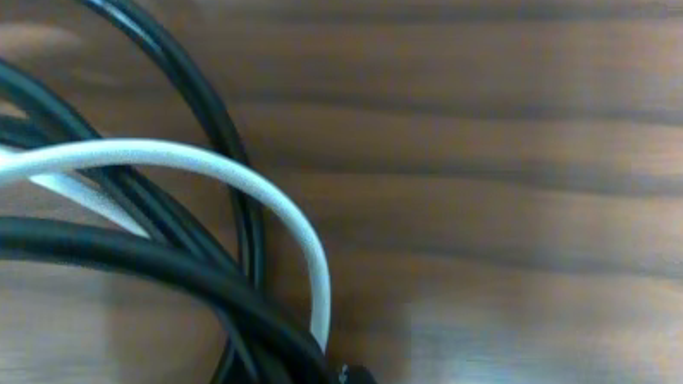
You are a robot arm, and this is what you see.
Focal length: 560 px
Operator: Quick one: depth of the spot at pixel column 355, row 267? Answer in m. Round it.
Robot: Its depth is about 0.09 metres.
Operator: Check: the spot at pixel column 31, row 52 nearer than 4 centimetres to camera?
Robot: nope
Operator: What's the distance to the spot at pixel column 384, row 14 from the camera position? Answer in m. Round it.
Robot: About 0.09 metres.
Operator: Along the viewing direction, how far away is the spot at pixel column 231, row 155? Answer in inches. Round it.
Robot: The camera is 3 inches from the spot at pixel column 231, row 155.
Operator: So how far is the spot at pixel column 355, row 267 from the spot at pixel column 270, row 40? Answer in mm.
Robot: Somewhere around 39 millimetres.
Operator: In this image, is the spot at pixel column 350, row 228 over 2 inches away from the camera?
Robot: yep
